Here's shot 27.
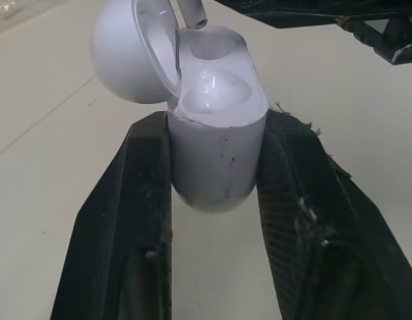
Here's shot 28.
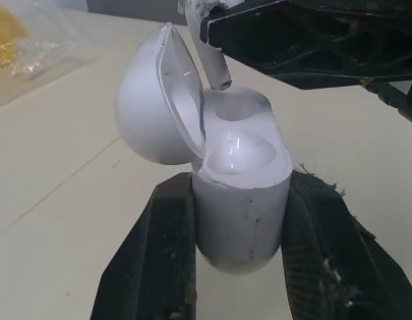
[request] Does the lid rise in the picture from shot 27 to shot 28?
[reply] No.
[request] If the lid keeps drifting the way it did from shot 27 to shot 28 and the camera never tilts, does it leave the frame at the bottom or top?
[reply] Bottom.
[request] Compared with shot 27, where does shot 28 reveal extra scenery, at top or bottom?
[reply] Top.
